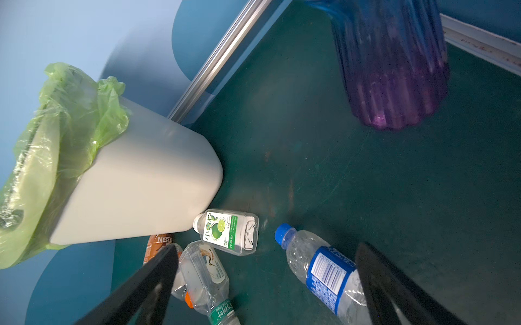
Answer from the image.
How much further along its pointing direction must the tool tip go to reach the level of the blue-capped bottle located at 323,269? Answer in inches.
roughly 2.6 inches
From the jaws, how far left or right is the blue-capped bottle located at 323,269? Answer in inches.
2.8 inches to the right
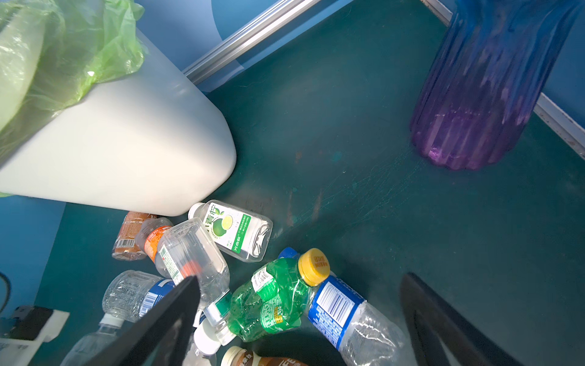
How much further along its pointing direction must the tool tip go to reach the level of the ribbed blue-purple vase located at 504,37? Answer in inches.
roughly 3.3 inches
From the jaws, how far left or right is the green bottle located at 271,300? Answer in inches.
1.0 inches to the left
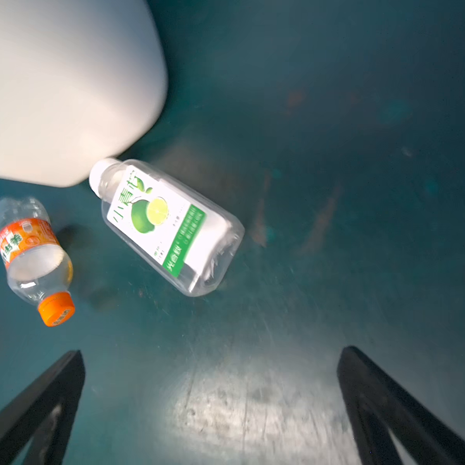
How much further along its pointing direction must the tool tip go to reach the level of the white cap located at 100,167? Answer in inches.
roughly 7.4 inches
From the jaws, how far left or right is the green label located at 188,231? Answer in inches.
0.4 inches to the left
